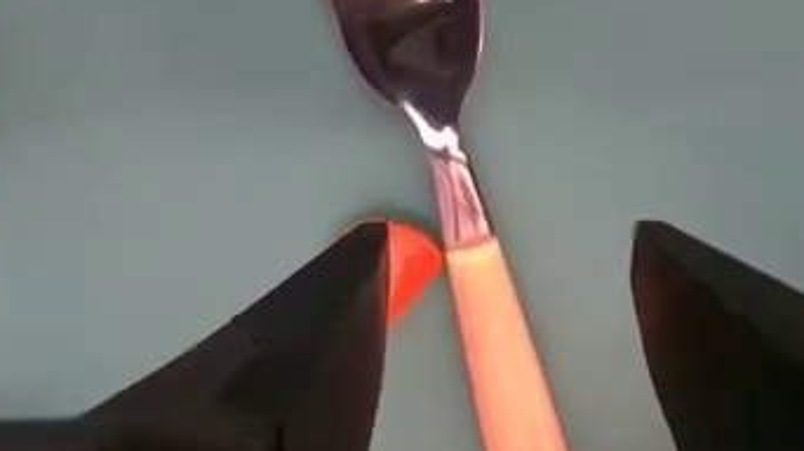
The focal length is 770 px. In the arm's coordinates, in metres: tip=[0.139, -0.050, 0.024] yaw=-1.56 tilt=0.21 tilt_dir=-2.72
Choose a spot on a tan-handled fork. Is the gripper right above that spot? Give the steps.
Tan-handled fork: pixel (424, 66)
Going straight down, the gripper lands at: (502, 143)
Gap right in the image ≈ -0.014 m
Gap up in the image ≈ 0.017 m
Image right, in the arm's axes = (cos(yaw), sin(yaw)) = (cos(-1.56), sin(-1.56)) = (0.011, -1.000)
Image up, in the arm's axes = (-sin(yaw), cos(yaw)) = (1.000, 0.011)
Move = gap right · image right + gap up · image up = -0.014 · (0.011, -1.000) + 0.017 · (1.000, 0.011) = (0.017, 0.014) m
New position = tip + move = (0.139, -0.050) + (0.017, 0.014) = (0.156, -0.036) m
Length of the move = √(0.017² + 0.014²) = 0.022 m
Lined up (within 0.02 m)? 0.022 ≥ 0.02, so no
